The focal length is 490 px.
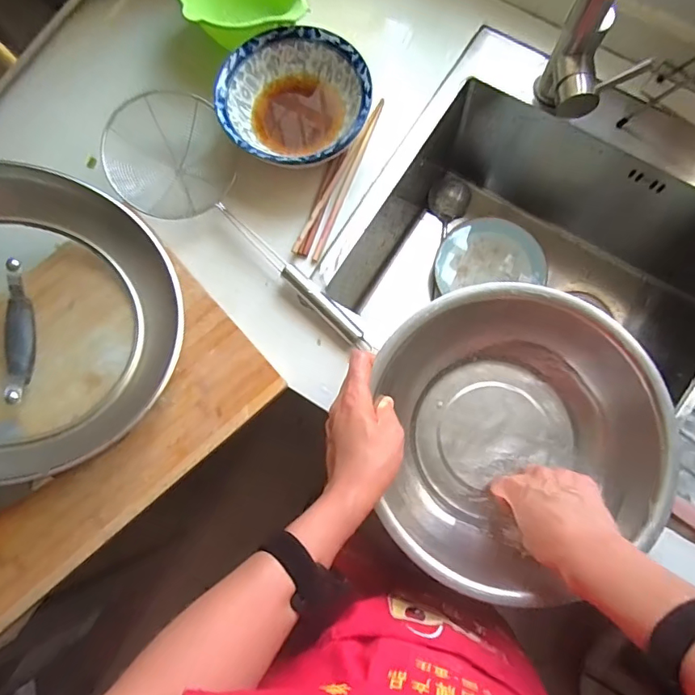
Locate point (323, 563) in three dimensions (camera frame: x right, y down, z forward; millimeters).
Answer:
(-18, 164, 375)

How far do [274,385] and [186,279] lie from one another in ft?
0.54

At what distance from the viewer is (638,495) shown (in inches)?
18.24

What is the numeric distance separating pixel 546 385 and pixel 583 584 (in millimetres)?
224

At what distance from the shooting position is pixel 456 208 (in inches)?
31.62

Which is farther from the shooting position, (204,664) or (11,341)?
(11,341)

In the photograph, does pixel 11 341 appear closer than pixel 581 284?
Yes

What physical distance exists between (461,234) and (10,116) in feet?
2.13

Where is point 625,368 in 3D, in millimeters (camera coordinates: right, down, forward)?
(275, 20, 488)

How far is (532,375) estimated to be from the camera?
54.8cm

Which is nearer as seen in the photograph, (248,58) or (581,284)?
(248,58)

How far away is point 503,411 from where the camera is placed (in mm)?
546

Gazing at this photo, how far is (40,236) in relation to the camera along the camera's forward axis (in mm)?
579

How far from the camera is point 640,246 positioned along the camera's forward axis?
903 millimetres

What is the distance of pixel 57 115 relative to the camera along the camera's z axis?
0.67 m

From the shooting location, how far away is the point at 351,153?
61.6 centimetres

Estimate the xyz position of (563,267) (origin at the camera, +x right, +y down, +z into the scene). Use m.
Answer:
(0.348, -0.129, 0.795)

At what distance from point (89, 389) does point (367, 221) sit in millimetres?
376

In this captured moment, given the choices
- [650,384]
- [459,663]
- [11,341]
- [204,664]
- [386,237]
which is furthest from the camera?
[386,237]

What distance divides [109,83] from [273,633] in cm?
71.1

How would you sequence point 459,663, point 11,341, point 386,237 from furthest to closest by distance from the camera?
point 386,237, point 11,341, point 459,663

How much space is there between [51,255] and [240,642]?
0.48 m

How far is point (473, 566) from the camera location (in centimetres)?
50.2
